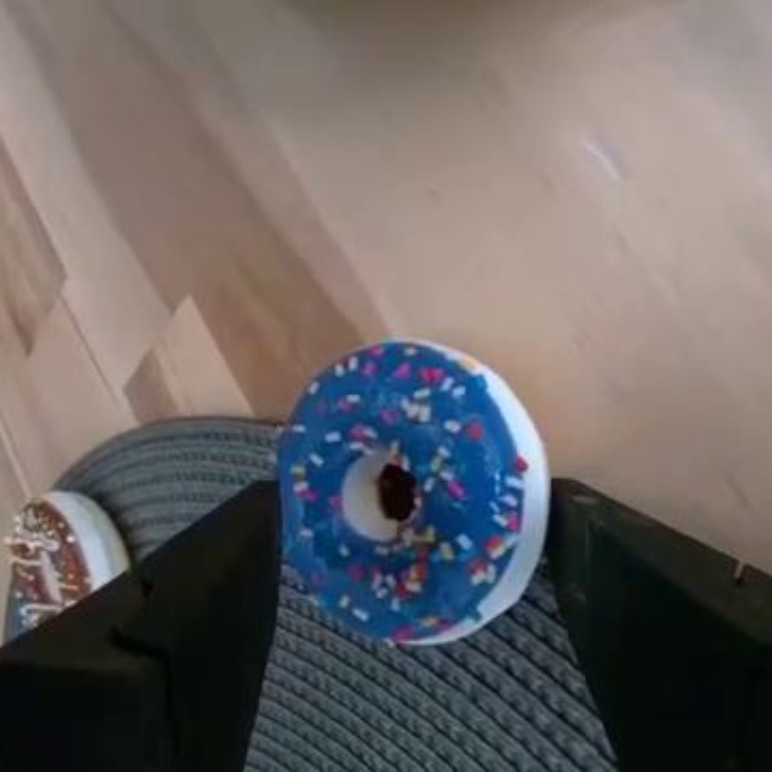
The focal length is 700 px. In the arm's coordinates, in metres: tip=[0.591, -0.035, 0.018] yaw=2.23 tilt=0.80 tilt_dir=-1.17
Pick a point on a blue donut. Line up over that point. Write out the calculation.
Blue donut: pixel (408, 492)
Where the gripper would land: (429, 509)
Error right in the image ≈ 0.000 m
Error up in the image ≈ 0.004 m
Image right, in the arm's axes = (cos(yaw), sin(yaw)) = (cos(2.23), sin(2.23)) = (-0.612, 0.790)
Image up, in the arm's axes = (-sin(yaw), cos(yaw)) = (-0.790, -0.612)
Move = error right × image right + error up × image up = 0.000 × (-0.612, 0.790) + 0.004 × (-0.790, -0.612) = (-0.003, -0.002) m
New position = tip + move = (0.591, -0.035) + (-0.003, -0.002) = (0.588, -0.037) m
Distance to move = √((-0.003)² + (-0.002)²) = 0.004 m
Lined up already (within 0.02 m)? 0.004 < 0.02, so yes
